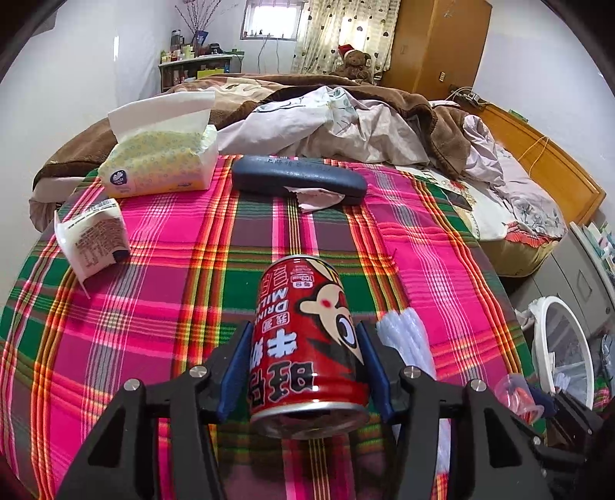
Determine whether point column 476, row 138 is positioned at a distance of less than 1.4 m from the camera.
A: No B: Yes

B

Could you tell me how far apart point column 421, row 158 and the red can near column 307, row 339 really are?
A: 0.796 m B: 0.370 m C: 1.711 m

A

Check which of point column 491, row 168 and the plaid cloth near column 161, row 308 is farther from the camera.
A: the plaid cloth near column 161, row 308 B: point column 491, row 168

B

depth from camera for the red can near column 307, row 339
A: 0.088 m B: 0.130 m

A

